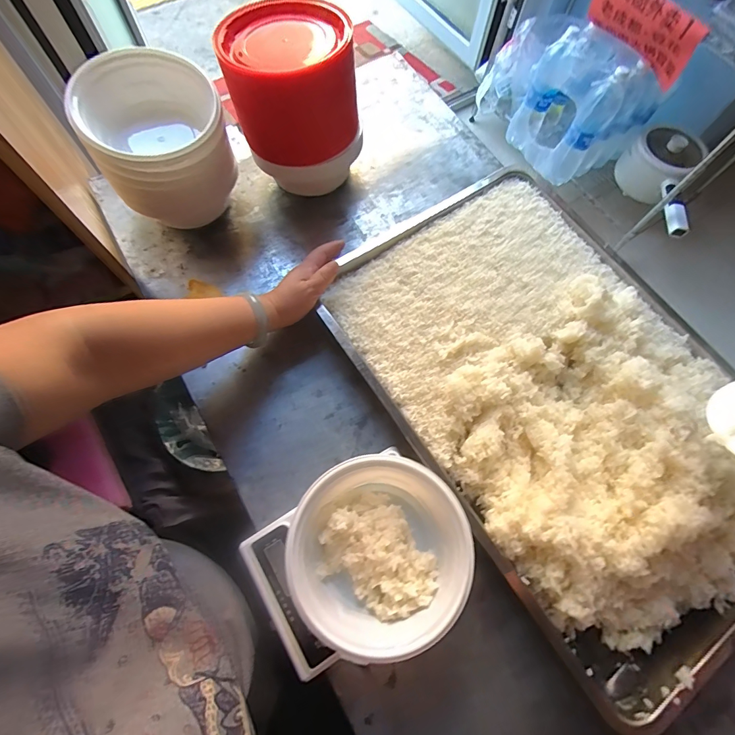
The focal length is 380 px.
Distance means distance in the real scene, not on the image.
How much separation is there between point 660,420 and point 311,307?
424mm

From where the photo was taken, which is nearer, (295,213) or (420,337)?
(420,337)

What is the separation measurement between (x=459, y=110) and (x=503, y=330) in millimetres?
1297

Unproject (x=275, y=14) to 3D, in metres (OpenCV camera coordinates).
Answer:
(-0.115, -0.443, 0.483)

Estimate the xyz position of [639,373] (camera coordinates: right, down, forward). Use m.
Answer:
(0.305, 0.007, 0.432)

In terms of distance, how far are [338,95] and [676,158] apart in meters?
1.196

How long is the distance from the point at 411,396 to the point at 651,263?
1.243 m

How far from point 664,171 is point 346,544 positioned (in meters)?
1.397

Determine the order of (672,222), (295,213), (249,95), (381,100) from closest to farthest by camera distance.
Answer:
(249,95) < (295,213) < (381,100) < (672,222)

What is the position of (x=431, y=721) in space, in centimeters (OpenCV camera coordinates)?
(6.5, 36.0, 39.2)

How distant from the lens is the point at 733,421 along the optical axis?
37.0 centimetres

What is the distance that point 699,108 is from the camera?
1.131m

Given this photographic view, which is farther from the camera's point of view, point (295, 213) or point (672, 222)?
point (672, 222)

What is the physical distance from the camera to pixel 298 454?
1.570ft

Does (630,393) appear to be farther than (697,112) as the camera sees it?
No

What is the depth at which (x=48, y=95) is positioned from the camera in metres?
0.758

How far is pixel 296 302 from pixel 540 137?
46.50 inches

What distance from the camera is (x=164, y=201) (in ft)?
1.647

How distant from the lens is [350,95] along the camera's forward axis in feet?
1.623

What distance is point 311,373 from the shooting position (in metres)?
0.510

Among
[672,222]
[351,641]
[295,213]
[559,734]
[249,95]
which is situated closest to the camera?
[351,641]

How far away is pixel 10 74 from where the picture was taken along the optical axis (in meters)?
0.564

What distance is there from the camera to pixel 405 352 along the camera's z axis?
0.487 m
